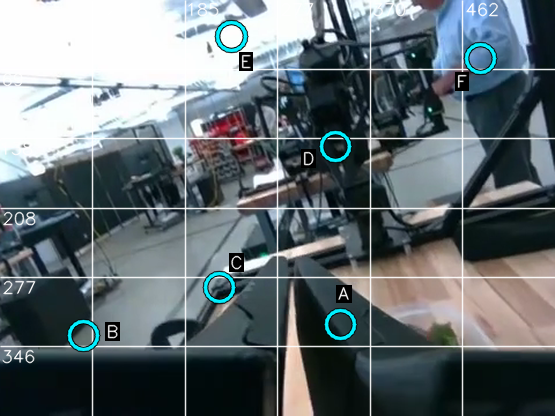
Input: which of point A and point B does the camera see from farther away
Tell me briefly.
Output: Looks like point B.
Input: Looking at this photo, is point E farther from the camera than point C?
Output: Yes.
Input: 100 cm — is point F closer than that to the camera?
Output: No.
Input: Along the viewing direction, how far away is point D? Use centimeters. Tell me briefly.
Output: 57.8 cm from the camera.
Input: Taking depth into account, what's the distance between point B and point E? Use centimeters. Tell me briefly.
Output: Roughly 383.8 cm in a straight line.
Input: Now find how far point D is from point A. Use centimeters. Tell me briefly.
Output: I'd say 52.9 cm.
